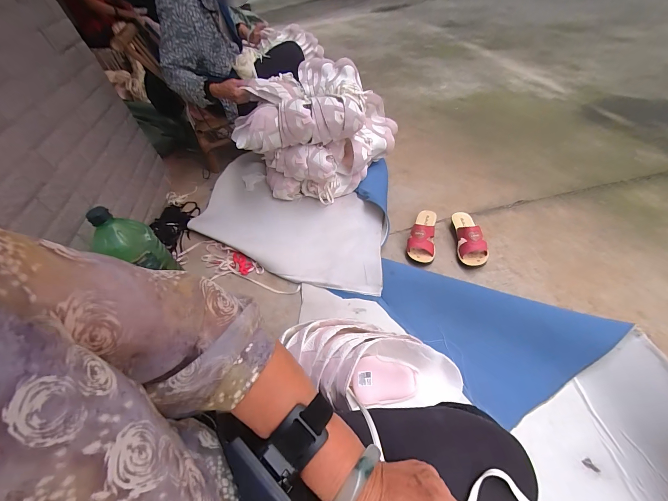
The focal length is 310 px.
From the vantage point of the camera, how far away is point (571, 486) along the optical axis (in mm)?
560

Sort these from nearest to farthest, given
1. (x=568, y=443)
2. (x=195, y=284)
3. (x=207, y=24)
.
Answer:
(x=195, y=284), (x=568, y=443), (x=207, y=24)

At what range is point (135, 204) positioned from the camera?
3.655 ft

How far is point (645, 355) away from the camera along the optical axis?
2.156ft

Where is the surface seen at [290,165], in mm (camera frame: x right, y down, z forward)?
(-150, -296, 1061)

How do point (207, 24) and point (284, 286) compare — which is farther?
point (207, 24)

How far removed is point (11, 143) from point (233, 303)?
2.864ft

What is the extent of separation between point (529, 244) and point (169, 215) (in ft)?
4.47

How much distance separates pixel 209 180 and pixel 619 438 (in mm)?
1624

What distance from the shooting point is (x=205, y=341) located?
260 millimetres

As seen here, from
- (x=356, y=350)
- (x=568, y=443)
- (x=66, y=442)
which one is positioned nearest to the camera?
(x=66, y=442)

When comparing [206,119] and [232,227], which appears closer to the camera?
[232,227]

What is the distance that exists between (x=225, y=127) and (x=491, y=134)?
4.109 ft

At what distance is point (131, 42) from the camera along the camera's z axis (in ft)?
4.02

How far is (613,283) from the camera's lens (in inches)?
33.27

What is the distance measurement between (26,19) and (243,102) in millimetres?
631

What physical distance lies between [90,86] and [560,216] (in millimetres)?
1714

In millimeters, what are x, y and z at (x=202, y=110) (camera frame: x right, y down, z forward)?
(-570, -606, 1320)

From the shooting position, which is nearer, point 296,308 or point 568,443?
point 568,443

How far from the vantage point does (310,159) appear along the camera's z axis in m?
1.06

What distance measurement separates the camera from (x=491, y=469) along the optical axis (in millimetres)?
289

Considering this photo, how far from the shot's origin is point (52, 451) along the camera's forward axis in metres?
0.14

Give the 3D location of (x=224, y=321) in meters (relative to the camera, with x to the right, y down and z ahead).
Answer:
(-0.095, 0.062, 0.265)
